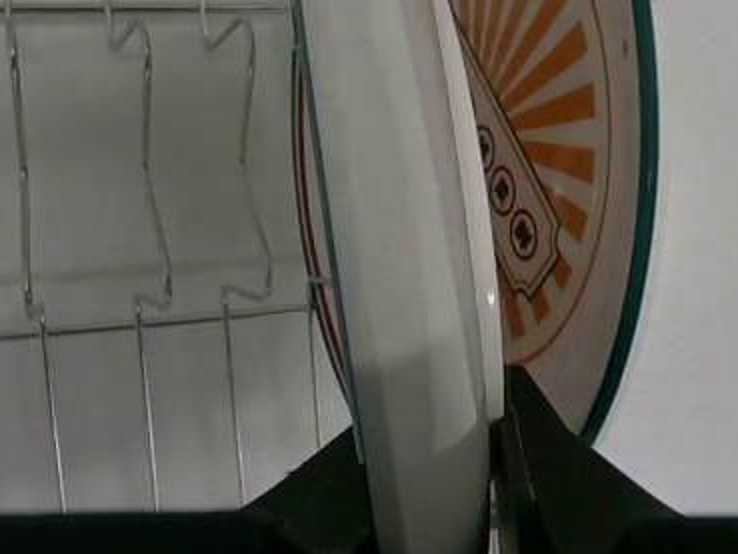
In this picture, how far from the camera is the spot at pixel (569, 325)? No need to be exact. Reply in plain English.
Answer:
About 17cm from the camera.
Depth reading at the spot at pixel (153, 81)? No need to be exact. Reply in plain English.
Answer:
Its depth is about 31cm.
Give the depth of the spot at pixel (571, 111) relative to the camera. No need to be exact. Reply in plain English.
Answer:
Roughly 16cm from the viewpoint.
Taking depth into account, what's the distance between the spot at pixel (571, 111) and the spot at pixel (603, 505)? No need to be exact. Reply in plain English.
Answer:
Straight line: 10cm.
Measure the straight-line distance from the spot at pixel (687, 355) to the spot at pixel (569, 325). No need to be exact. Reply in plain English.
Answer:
It's about 20cm.
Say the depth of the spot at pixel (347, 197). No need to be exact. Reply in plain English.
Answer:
The camera is 8cm from the spot at pixel (347, 197).
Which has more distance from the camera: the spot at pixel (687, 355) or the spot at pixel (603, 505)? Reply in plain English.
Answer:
The spot at pixel (687, 355), by depth.
